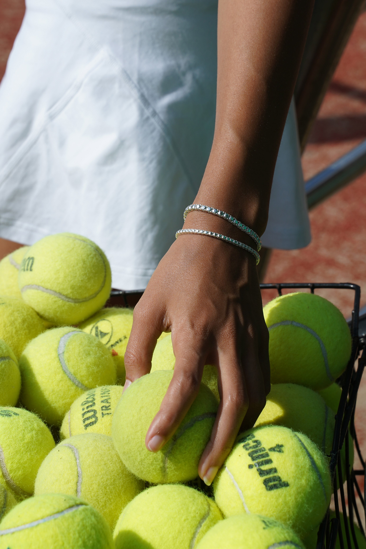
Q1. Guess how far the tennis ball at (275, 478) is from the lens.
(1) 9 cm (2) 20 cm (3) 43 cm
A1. 3

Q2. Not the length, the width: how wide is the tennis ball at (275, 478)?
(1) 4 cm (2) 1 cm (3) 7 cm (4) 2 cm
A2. 3

